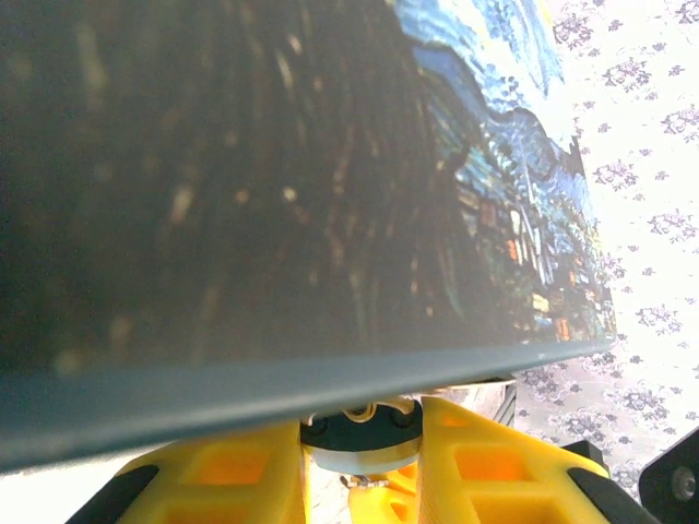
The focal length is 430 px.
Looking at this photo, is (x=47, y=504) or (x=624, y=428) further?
(x=624, y=428)

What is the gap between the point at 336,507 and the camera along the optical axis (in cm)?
24.3

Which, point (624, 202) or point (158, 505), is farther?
point (624, 202)

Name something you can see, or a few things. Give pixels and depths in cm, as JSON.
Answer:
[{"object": "padlock", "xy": [366, 431], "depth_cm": 8.2}]

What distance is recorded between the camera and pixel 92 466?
0.408 feet

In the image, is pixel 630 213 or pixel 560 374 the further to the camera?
pixel 560 374

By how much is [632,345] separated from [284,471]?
24.08 inches

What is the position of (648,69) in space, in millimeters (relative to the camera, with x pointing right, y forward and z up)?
(340, 491, 224)

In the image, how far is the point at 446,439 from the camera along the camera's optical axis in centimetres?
7.1

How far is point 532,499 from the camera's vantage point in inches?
2.24

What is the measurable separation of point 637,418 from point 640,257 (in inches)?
8.46

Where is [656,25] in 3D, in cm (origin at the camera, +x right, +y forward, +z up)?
(34.2, 48.0, 26.8)

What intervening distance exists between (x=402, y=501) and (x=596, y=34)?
0.585 meters

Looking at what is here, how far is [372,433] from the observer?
82 millimetres

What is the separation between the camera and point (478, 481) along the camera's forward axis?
6.0cm

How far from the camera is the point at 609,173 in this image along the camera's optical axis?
0.528 m

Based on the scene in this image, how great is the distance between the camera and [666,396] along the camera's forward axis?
53.5cm
